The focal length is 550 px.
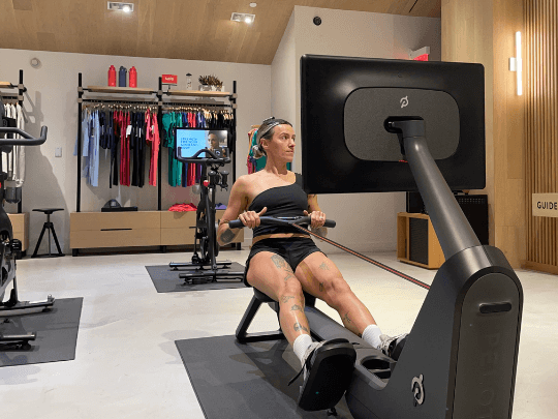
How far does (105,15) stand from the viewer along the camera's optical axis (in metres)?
6.69

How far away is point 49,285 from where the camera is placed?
4.82 m

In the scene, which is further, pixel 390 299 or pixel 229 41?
pixel 229 41

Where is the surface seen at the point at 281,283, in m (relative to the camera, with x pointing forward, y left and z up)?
(2.18, -0.01, -0.29)

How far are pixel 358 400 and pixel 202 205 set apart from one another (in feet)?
12.1

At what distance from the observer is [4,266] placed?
320 cm

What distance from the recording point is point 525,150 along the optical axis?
5.33 meters

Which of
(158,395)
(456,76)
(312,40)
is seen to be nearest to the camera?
(456,76)

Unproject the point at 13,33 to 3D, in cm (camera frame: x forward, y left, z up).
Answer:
(688, 323, 214)

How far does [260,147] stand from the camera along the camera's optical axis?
8.61ft

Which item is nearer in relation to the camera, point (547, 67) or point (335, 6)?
point (547, 67)

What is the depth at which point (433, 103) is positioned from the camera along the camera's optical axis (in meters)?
1.37

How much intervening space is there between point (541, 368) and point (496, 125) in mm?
3419

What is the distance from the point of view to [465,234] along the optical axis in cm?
114

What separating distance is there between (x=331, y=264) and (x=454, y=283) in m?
1.17

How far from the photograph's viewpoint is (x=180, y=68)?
773 cm

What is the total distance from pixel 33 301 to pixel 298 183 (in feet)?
7.08

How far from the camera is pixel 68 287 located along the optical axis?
4710 mm

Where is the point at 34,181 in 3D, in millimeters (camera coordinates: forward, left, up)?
(7269, 3148, 360)

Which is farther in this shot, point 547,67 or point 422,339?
point 547,67

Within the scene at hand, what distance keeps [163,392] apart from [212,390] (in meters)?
0.19

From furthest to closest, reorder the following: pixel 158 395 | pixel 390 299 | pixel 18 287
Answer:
pixel 18 287 > pixel 390 299 > pixel 158 395

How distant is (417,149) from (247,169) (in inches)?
258
